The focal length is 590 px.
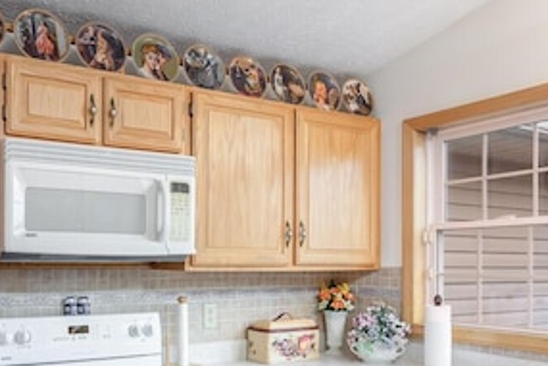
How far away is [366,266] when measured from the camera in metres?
2.95

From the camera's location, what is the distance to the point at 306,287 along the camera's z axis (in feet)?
10.1

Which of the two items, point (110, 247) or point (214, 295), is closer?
point (110, 247)

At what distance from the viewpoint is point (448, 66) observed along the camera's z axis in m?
2.89

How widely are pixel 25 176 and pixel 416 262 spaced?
1845mm

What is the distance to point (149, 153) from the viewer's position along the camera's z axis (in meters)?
2.17

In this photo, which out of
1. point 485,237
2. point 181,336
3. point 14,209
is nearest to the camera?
point 14,209

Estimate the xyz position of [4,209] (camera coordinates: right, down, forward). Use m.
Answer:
(-0.85, 0.08, 1.77)

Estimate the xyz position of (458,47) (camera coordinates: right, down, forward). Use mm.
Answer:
(750, -553, 2869)

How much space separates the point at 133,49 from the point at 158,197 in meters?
0.64

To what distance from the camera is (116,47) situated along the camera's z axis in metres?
2.31

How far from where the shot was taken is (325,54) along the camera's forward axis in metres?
2.97

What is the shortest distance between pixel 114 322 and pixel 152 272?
361 mm

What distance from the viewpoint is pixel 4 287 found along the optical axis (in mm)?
2082

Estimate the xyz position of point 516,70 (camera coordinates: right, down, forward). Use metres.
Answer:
(0.91, -0.41, 2.67)

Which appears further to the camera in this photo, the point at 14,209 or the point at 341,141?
the point at 341,141

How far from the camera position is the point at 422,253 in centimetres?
294

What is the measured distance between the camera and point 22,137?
1.91 meters

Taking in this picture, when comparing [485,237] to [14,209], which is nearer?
[14,209]

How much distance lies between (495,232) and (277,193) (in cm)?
95

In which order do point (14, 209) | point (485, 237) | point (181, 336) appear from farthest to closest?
point (485, 237), point (181, 336), point (14, 209)

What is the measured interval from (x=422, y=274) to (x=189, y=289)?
3.58 ft

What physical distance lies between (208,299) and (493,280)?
1223mm
